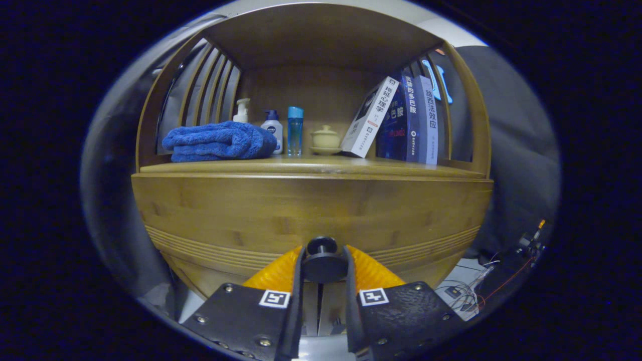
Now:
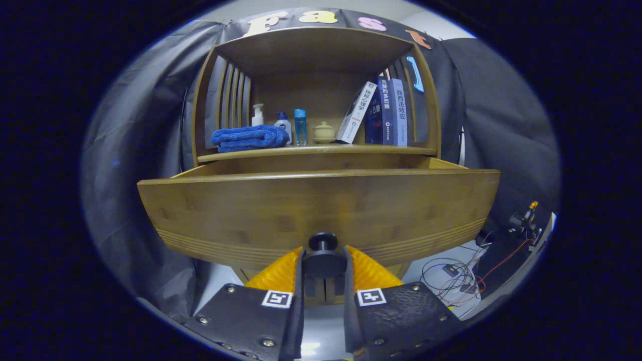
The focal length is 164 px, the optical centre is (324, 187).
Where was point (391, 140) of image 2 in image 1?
[417, 156]
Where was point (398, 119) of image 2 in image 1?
[428, 127]
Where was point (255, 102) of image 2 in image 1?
[241, 98]
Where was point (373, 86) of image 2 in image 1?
[395, 83]
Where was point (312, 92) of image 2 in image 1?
[313, 89]
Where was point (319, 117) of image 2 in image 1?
[321, 120]
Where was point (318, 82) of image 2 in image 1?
[322, 78]
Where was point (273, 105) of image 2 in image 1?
[263, 102]
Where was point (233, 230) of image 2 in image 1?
moved
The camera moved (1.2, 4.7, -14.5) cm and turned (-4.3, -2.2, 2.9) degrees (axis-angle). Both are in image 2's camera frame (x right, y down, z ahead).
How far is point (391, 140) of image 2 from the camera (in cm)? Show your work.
Same point in image 1: (417, 156)
Lens distortion: too large to triangulate
Estimated depth ≈ 44.9 cm
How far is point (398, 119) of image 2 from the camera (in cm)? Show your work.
Same point in image 1: (428, 127)
Lens distortion: too large to triangulate
Estimated depth ≈ 40.5 cm
